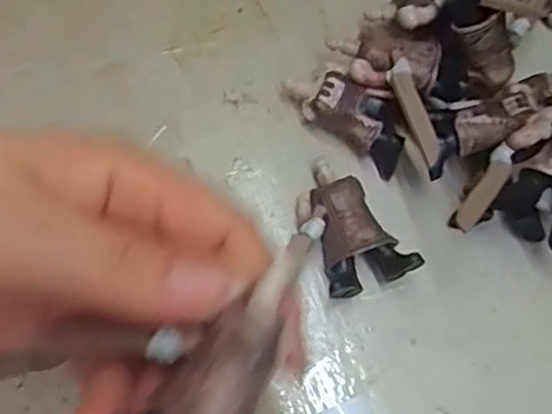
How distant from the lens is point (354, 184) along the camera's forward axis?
270 mm

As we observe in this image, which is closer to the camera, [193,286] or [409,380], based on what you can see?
[193,286]

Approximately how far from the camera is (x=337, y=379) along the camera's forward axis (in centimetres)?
25.5

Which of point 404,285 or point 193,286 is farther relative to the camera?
point 404,285

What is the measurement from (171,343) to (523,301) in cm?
16.5

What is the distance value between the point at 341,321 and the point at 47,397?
0.394 feet

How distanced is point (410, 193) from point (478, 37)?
6.9 centimetres

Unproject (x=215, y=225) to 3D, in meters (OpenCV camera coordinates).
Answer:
(-0.016, 0.005, 0.169)

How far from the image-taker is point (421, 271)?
0.269 meters

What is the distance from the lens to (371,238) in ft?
0.834

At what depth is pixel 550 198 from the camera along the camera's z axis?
0.258m

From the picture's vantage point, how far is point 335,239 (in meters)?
0.257

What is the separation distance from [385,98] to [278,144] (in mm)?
51

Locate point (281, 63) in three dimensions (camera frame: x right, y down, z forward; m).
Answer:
(0.003, -0.067, 0.303)

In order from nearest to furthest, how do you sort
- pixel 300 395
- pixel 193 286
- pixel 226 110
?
1. pixel 193 286
2. pixel 300 395
3. pixel 226 110

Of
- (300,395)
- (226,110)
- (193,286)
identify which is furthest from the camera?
(226,110)

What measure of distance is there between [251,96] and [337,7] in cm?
6.2

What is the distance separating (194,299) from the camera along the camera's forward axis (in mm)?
158

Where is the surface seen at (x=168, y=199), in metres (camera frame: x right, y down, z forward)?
(-0.028, -0.002, 0.168)

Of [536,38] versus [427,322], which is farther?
[536,38]

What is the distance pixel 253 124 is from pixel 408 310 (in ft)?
0.350

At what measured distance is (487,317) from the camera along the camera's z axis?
0.263 meters

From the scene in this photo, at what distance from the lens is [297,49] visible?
0.304 meters
